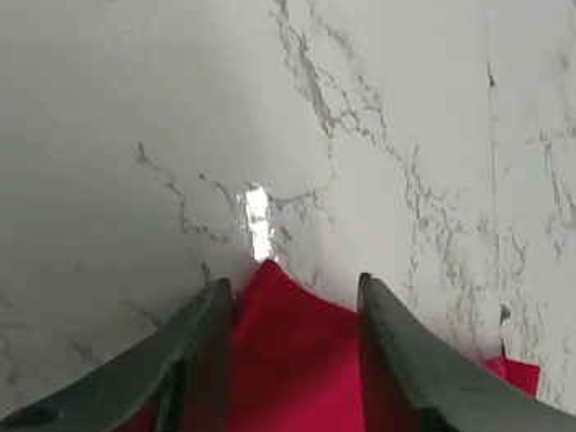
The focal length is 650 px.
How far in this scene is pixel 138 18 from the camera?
0.443ft

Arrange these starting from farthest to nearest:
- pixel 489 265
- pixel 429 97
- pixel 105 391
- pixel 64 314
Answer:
1. pixel 489 265
2. pixel 429 97
3. pixel 64 314
4. pixel 105 391

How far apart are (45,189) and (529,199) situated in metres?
0.175

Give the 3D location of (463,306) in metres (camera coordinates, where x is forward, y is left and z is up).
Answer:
(0.216, -0.059, -0.030)

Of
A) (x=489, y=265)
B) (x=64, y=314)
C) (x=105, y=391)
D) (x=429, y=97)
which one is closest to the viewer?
(x=105, y=391)

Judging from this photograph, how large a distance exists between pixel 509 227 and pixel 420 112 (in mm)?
64

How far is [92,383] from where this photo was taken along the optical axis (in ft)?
0.282

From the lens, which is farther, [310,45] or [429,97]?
[429,97]

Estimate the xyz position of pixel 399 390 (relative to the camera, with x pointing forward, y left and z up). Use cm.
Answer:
(8.3, -1.4, -2.3)

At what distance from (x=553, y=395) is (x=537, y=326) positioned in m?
0.035

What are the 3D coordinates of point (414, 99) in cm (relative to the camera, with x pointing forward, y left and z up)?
(19.1, -3.8, 3.5)

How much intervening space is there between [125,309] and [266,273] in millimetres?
37

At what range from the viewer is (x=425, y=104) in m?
0.195

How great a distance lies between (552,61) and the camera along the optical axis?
0.238 metres

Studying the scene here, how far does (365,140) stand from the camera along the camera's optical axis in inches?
7.08

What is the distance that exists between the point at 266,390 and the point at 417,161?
0.082 m

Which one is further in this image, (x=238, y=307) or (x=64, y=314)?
(x=238, y=307)

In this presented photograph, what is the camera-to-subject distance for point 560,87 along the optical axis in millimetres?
243

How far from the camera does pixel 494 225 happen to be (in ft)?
0.732

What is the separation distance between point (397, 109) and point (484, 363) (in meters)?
0.098

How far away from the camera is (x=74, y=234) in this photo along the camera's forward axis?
13.0cm

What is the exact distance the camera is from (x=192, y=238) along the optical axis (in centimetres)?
14.8

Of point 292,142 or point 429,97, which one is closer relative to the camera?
point 292,142
